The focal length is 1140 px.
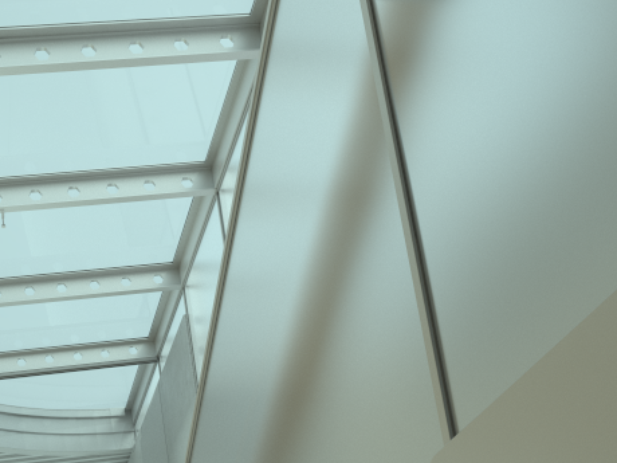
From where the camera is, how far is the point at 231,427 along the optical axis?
94.4 inches

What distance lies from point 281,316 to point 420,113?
2.16 feet

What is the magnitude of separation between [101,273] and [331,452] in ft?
30.0

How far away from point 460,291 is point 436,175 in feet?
0.49

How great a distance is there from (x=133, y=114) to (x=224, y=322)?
638 centimetres

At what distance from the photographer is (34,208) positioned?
29.5 ft

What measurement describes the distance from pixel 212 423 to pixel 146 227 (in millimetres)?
7696

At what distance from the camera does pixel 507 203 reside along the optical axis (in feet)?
4.04

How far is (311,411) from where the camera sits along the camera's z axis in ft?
6.10

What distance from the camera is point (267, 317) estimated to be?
211cm

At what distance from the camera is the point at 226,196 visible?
9.17m

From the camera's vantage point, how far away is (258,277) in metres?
2.17

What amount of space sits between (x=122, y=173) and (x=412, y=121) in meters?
7.96

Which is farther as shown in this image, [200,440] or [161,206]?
[161,206]

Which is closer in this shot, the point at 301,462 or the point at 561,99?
the point at 561,99

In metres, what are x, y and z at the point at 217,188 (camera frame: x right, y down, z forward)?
(-0.72, -0.32, 9.38)

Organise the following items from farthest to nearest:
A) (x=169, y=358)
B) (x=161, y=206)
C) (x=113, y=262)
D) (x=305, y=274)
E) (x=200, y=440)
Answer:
(x=169, y=358) > (x=113, y=262) > (x=161, y=206) > (x=200, y=440) > (x=305, y=274)

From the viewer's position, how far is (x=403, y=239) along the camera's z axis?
1497 millimetres

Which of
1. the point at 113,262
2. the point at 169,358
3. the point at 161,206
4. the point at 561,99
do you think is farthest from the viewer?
the point at 169,358

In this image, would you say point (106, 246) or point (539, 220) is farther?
point (106, 246)

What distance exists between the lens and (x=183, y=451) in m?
11.0

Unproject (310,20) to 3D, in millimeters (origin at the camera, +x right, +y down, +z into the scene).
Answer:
(-2, -299, 1859)

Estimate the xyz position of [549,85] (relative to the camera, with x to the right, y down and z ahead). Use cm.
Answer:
(22, -13, 116)
